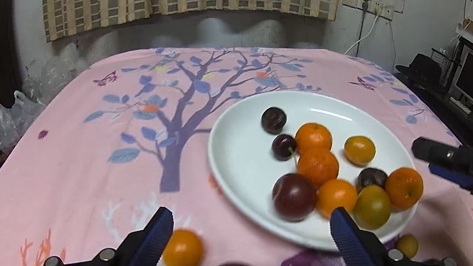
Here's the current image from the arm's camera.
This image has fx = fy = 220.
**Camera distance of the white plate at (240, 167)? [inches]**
~9.4 inches

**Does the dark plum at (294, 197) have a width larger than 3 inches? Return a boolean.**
false

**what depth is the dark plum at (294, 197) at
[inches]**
~6.9 inches

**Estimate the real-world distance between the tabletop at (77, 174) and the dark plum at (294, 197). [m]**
~0.257 meters

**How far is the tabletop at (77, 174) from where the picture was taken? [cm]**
~21.0 centimeters

